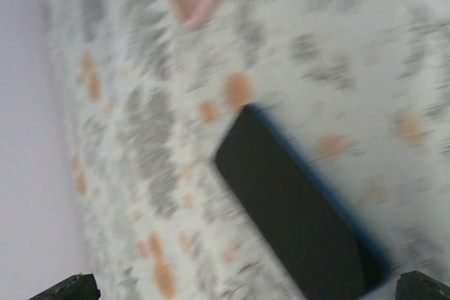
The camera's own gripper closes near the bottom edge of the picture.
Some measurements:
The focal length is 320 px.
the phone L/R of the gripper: Right.
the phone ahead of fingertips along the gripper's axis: 11.2 cm.
